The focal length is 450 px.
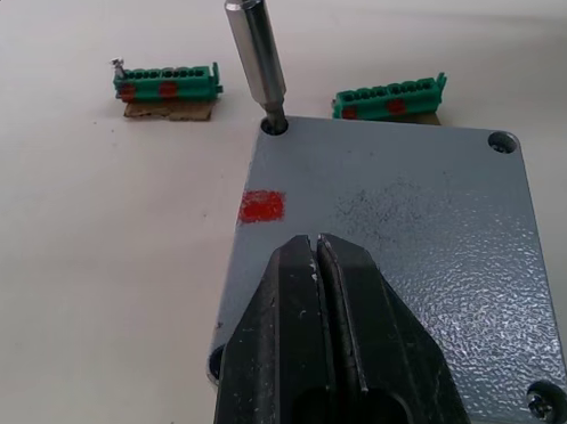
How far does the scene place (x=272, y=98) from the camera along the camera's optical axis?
0.104m

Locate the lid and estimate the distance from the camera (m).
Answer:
[407, 250], 0.104 m

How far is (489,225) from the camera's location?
4.25 inches

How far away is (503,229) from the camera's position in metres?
0.108

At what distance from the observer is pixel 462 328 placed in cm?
9.5

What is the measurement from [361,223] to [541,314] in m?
0.042

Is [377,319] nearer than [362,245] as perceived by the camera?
Yes

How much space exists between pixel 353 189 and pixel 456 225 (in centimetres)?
2.6

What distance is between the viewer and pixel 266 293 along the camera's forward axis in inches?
2.76

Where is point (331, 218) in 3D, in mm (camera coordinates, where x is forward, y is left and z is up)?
(108, -11, -1)

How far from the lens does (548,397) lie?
81mm

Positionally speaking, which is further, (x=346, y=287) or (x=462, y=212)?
(x=462, y=212)

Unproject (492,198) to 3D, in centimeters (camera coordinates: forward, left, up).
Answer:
(11.2, -5.1, 0.3)

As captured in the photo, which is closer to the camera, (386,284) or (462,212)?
(386,284)

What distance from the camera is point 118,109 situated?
19.3 cm

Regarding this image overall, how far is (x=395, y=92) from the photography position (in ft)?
0.581
